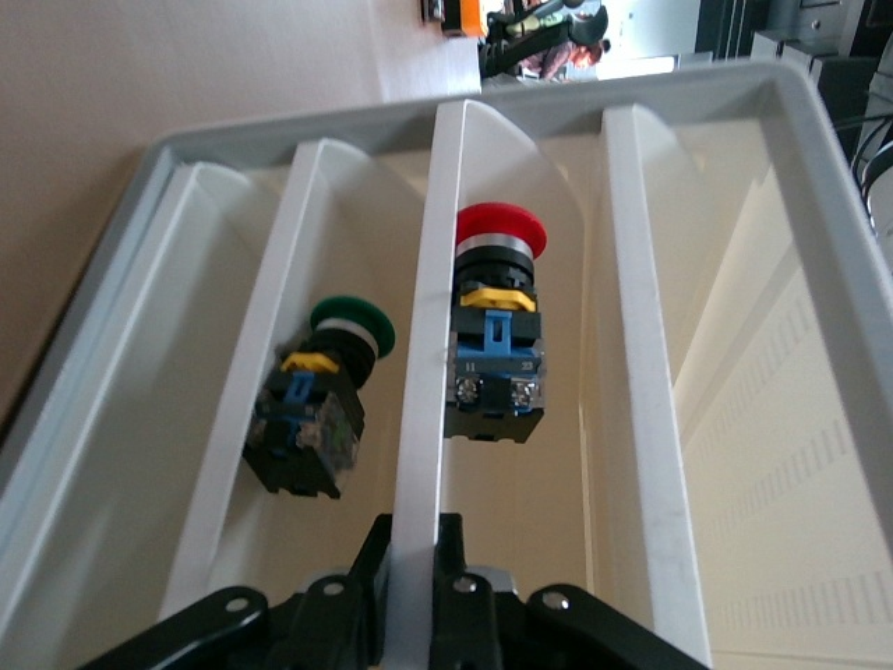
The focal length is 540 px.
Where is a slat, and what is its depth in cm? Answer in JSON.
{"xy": [413, 581], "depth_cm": 13.0}
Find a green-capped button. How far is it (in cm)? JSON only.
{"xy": [317, 405], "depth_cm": 18.5}
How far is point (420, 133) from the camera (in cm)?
23.5
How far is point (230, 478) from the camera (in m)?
0.168
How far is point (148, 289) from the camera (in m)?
0.227
